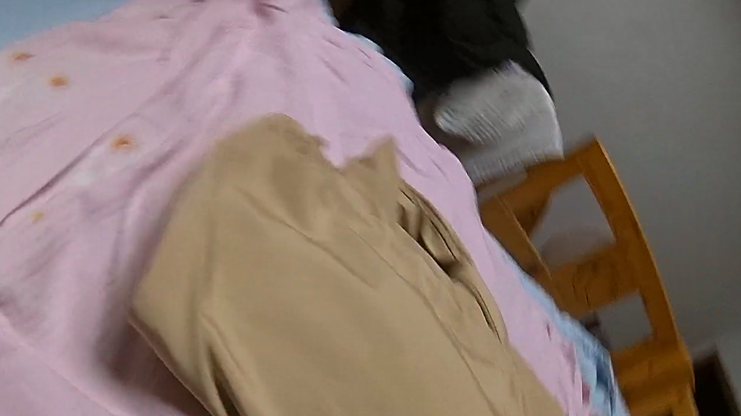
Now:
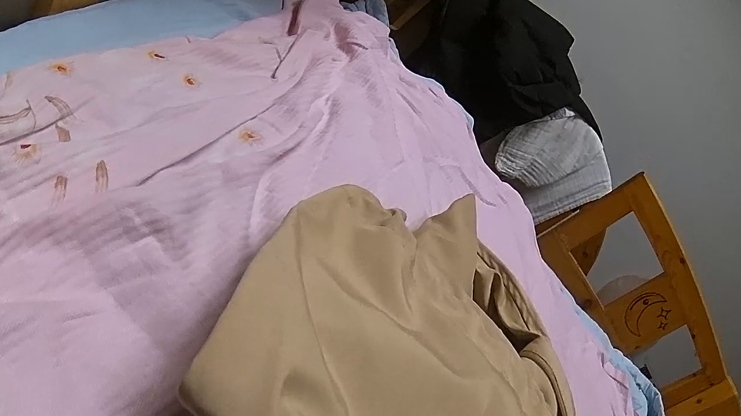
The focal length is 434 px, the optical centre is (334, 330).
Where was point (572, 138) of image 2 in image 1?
[519, 93]
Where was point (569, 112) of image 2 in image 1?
[517, 67]
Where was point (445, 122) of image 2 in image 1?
[375, 86]
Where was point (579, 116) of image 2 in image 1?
[528, 70]
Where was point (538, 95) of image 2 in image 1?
[485, 52]
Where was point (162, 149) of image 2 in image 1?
[14, 186]
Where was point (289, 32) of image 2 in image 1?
[193, 0]
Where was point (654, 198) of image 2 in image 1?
[606, 160]
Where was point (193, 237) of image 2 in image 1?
[46, 298]
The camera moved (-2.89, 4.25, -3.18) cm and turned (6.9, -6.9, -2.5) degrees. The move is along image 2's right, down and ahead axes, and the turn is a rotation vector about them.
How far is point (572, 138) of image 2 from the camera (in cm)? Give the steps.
Same point in image 1: (519, 93)
Lens distortion: too large to triangulate
Depth ≈ 88.4 cm
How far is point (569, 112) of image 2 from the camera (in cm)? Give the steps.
Same point in image 1: (517, 67)
Lens distortion: too large to triangulate
Depth ≈ 84.7 cm
